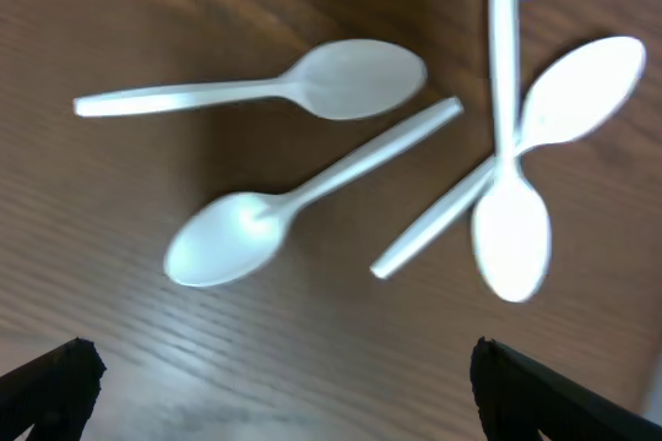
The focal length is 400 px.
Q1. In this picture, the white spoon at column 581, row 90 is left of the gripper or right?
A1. Right

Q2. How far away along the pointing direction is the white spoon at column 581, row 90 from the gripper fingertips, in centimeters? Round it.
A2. Approximately 14 cm

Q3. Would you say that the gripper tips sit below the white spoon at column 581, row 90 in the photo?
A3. Yes

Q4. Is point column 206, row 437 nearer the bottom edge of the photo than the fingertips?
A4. Yes

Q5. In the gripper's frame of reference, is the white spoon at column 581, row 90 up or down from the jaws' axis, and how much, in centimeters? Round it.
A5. Up 4 cm

